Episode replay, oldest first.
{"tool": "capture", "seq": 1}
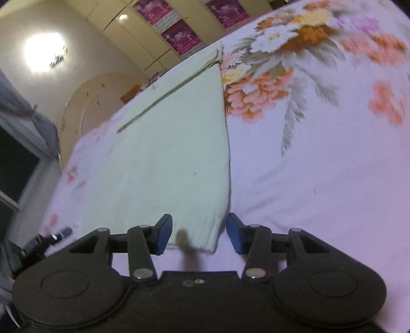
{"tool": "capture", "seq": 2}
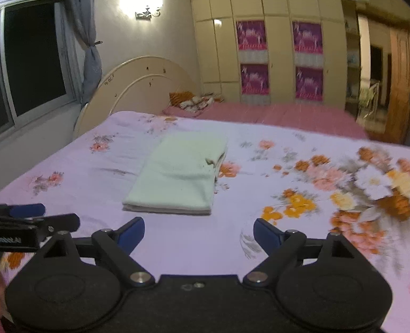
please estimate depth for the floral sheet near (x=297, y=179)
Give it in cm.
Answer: 41.0 centimeters.
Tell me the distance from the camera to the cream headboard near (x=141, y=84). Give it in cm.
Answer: 170.3 centimeters.
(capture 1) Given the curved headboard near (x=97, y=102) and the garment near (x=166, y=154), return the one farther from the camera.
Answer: The curved headboard.
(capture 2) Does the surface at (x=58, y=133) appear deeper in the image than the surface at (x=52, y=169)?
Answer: Yes.
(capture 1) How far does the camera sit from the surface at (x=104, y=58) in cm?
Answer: 196.4 centimeters.
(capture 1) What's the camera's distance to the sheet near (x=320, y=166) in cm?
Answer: 13.0 centimeters.
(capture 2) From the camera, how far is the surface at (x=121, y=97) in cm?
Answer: 152.3 centimeters.
